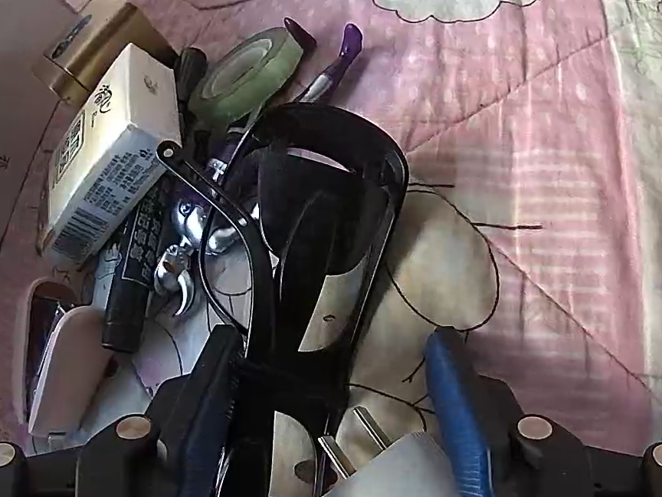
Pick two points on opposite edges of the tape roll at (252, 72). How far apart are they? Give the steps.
Real size: about 4.7 cm
Edge pixels: (195, 116), (296, 39)
Size in pixels = sqrt((296 - 195)^2 + (116 - 39)^2) = 127 px
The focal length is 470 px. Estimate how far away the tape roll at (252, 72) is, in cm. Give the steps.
Distance = focal length * real size / size in pixels = 470 * 4.7 / 127 = 17.4 cm
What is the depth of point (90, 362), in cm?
14.5
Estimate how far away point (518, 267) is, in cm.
12.3
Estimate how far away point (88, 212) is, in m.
0.150
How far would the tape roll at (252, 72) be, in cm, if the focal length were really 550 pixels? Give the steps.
Distance = focal length * real size / size in pixels = 550 * 4.7 / 127 = 20.4 cm
